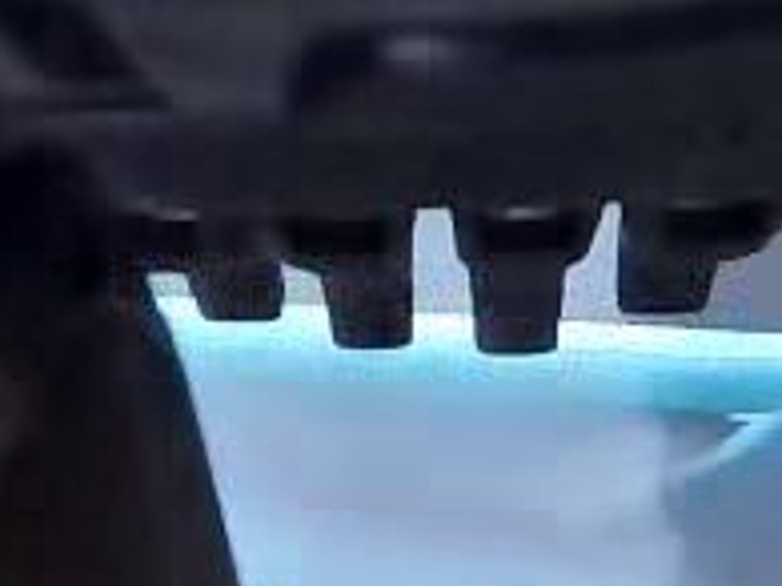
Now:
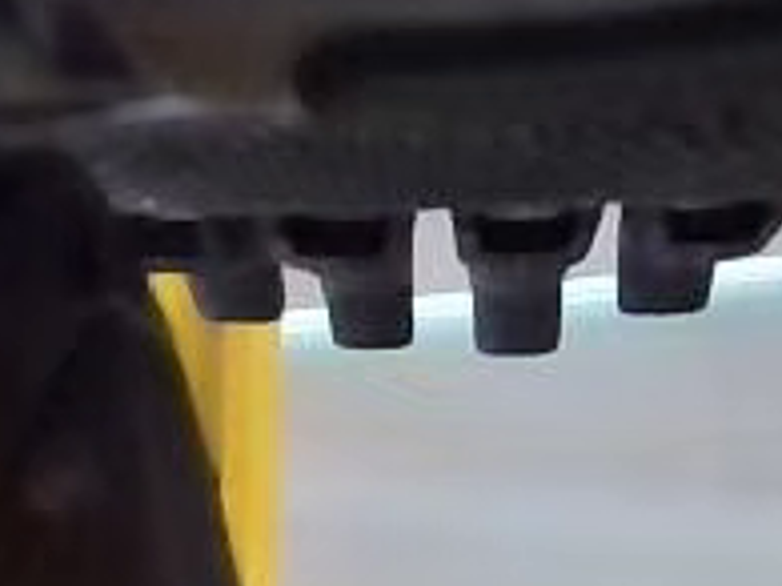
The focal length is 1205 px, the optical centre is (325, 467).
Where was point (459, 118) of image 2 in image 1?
on the gripper
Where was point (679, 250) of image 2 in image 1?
on the gripper
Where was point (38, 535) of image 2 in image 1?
on the gripper
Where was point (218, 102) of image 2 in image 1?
on the gripper
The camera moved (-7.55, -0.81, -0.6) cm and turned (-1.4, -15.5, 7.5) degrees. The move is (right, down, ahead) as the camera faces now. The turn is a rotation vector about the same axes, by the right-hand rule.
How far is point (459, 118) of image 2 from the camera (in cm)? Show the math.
Match in image 1: it moves with the camera, so can't triangulate
Depth by eye ≈ 7.5 cm
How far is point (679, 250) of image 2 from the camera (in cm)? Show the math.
Match in image 1: it moves with the camera, so can't triangulate
Depth by eye ≈ 15.6 cm
